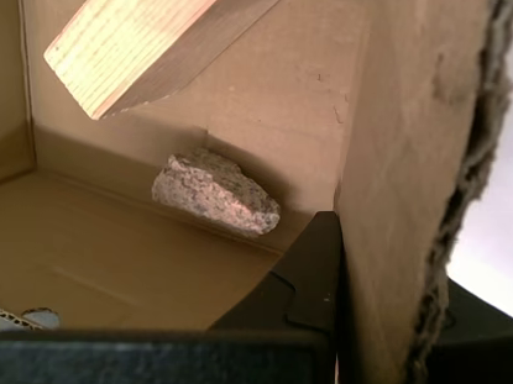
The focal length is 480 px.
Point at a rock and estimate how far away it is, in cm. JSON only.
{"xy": [204, 185], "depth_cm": 23.5}
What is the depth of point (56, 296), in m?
0.206
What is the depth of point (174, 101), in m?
0.258
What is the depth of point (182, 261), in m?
0.243
